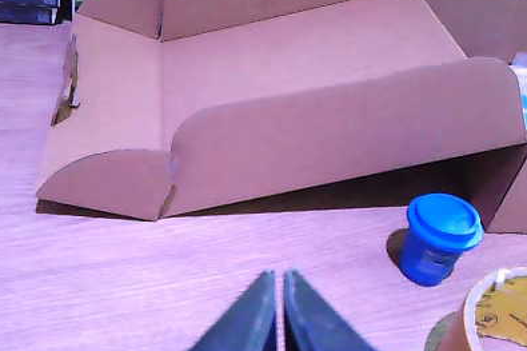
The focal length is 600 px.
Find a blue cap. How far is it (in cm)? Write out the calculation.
Pixel: (440, 236)
Edge pixels: (407, 209), (480, 234)
Size in pixels = sqrt((480 - 407)^2 + (234 - 209)^2) = 77 px
Actual size ≈ 3.7 cm
Distance from the camera = focal length * actual size / size in pixels = 600 * 3.7 / 77 = 28.8 cm
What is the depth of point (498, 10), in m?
0.472
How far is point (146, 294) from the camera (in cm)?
29.3
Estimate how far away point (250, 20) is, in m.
0.472
